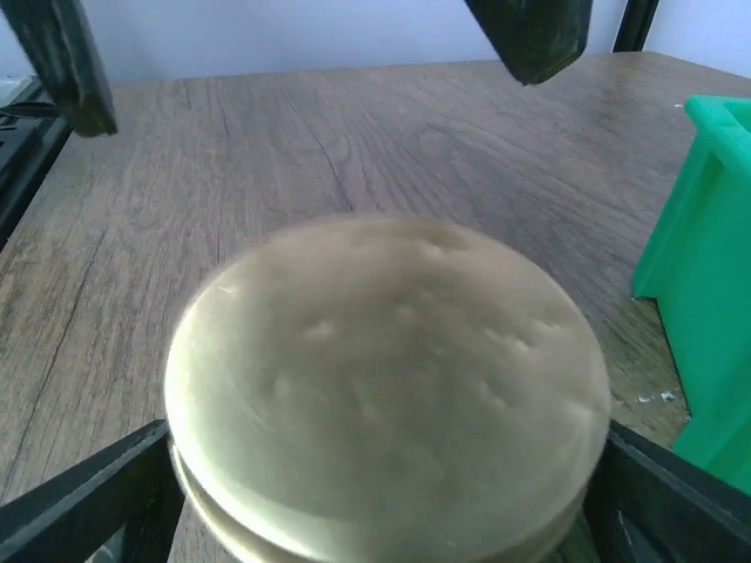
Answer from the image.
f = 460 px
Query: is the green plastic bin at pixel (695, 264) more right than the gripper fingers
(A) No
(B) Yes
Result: (B)
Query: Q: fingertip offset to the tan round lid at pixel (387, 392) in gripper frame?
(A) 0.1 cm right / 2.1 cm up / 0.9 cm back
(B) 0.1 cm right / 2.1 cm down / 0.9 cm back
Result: (A)
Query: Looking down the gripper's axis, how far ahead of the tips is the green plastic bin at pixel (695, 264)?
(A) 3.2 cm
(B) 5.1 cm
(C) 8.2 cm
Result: (C)
